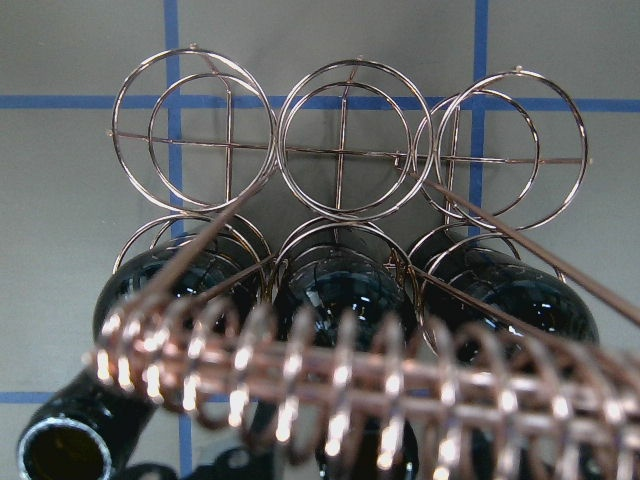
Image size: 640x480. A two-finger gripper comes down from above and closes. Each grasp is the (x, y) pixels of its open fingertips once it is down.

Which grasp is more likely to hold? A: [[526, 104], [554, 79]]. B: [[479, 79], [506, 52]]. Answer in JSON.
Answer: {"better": "A", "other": "off_balance"}

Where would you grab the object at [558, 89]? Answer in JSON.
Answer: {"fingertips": [[537, 121], [575, 96]]}

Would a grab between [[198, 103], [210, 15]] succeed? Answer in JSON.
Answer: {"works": true}

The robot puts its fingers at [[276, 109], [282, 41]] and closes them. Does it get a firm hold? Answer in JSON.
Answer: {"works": false, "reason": "misses"}

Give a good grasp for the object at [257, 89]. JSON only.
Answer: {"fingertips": [[209, 97], [215, 24]]}

